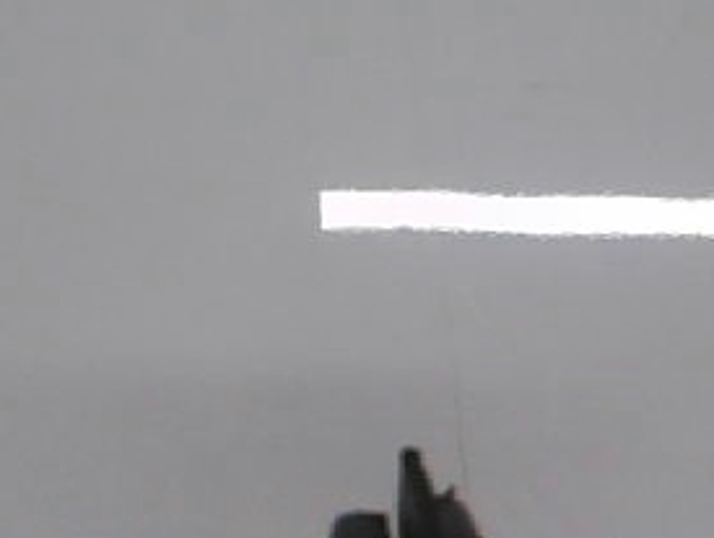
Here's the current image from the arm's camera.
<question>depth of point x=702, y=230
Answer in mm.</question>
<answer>~316 mm</answer>
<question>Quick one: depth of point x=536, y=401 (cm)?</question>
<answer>~32 cm</answer>
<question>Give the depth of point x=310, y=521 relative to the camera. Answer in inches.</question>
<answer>~13 in</answer>
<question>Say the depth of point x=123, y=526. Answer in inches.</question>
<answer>~13 in</answer>
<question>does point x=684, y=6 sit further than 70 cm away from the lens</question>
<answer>nope</answer>
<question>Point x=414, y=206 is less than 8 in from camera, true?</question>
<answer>nope</answer>
